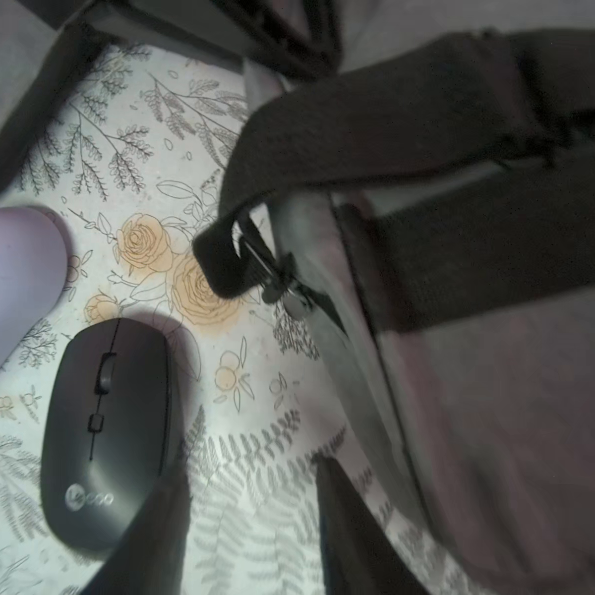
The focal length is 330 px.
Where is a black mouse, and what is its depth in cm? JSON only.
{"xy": [105, 455], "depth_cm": 13.5}
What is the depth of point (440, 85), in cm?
9.0
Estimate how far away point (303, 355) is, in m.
0.158
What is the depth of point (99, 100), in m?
0.187
